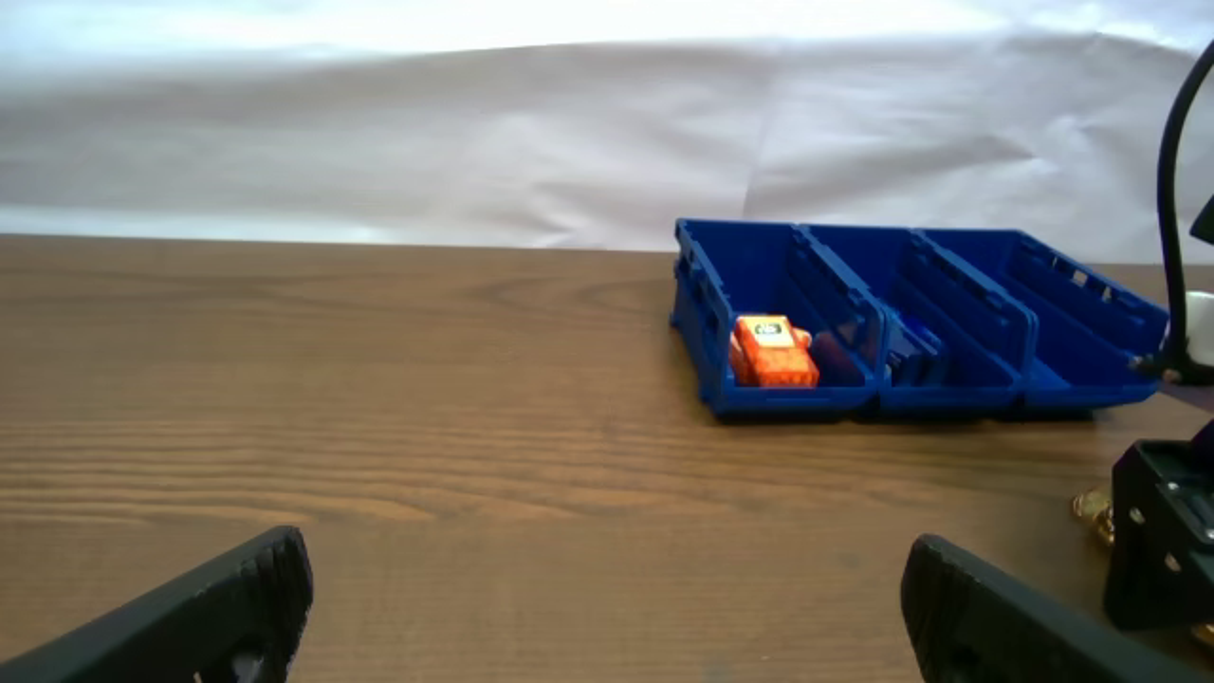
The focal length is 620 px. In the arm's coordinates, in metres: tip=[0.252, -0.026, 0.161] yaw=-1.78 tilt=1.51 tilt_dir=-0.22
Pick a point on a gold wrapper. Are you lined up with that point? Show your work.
Gold wrapper: pixel (1097, 513)
Where the gripper would land, going straight down: below the picture
Offset right in the picture ≈ 0.282 m
Offset up in the picture ≈ 0.197 m
Picture right, in the arm's axes = (cos(yaw), sin(yaw)) = (cos(-1.78), sin(-1.78)) = (-0.208, -0.978)
Picture up, in the arm's axes = (-sin(yaw), cos(yaw)) = (0.978, -0.208)
Move = offset right · picture right + offset up · picture up = 0.282 · (-0.208, -0.978) + 0.197 · (0.978, -0.208) = (0.134, -0.317) m
Target = tip + move = (0.252, -0.026) + (0.134, -0.317) = (0.386, -0.343) m
Distance to move = √(0.134² + (-0.317)²) = 0.344 m
Lined up (within 0.02 m)? 0.344 ≥ 0.02, so no
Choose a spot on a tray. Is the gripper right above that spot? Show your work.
Tray: pixel (706, 302)
Where the gripper would land, going straight down: below the picture
Offset right in the picture ≈ 0.065 m
Offset up in the picture ≈ 0.307 m
Picture right, in the arm's axes = (cos(yaw), sin(yaw)) = (cos(-1.78), sin(-1.78)) = (-0.208, -0.978)
Picture up, in the arm's axes = (-sin(yaw), cos(yaw)) = (0.978, -0.208)
Move = offset right · picture right + offset up · picture up = 0.065 · (-0.208, -0.978) + 0.307 · (0.978, -0.208) = (0.287, -0.127) m
Target = tip + move = (0.252, -0.026) + (0.287, -0.127) = (0.539, -0.153) m
Distance to move = √(0.287² + (-0.127)²) = 0.314 m
Lined up (within 0.02 m)? 0.314 ≥ 0.02, so no
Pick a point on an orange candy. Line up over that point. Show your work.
Orange candy: pixel (772, 351)
Where the gripper would land, going straight down: below the picture
Offset right in the picture ≈ 0.107 m
Offset up in the picture ≈ 0.277 m
Picture right, in the arm's axes = (cos(yaw), sin(yaw)) = (cos(-1.78), sin(-1.78)) = (-0.208, -0.978)
Picture up, in the arm's axes = (-sin(yaw), cos(yaw)) = (0.978, -0.208)
Move = offset right · picture right + offset up · picture up = 0.107 · (-0.208, -0.978) + 0.277 · (0.978, -0.208) = (0.249, -0.162) m
Target = tip + move = (0.252, -0.026) + (0.249, -0.162) = (0.501, -0.188) m
Distance to move = √(0.249² + (-0.162)²) = 0.297 m
Lined up already (within 0.02 m)? 0.297 ≥ 0.02, so no
